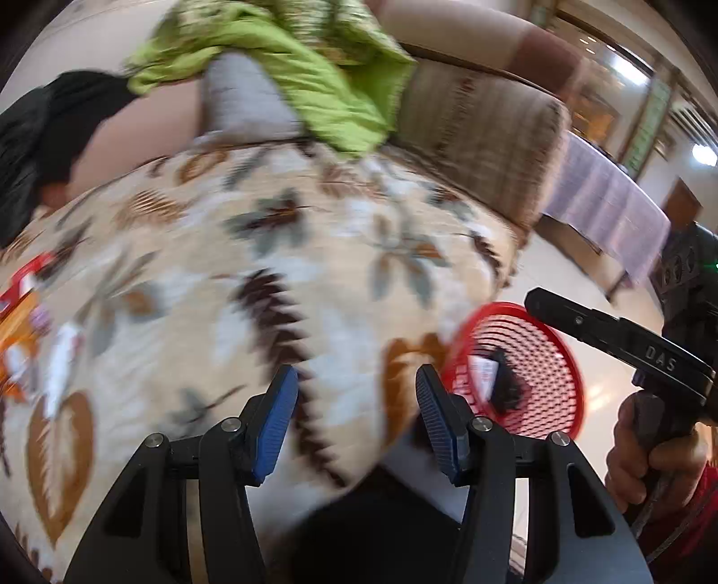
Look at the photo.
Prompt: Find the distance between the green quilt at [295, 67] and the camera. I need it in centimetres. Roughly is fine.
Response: ~47 cm

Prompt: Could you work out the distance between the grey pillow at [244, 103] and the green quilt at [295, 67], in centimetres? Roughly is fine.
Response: ~16 cm

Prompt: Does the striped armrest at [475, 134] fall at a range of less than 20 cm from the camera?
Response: no

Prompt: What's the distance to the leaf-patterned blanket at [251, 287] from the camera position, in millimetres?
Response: ~272 mm

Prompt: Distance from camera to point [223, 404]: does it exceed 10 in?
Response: no

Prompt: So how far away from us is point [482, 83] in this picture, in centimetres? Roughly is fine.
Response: ~46 cm

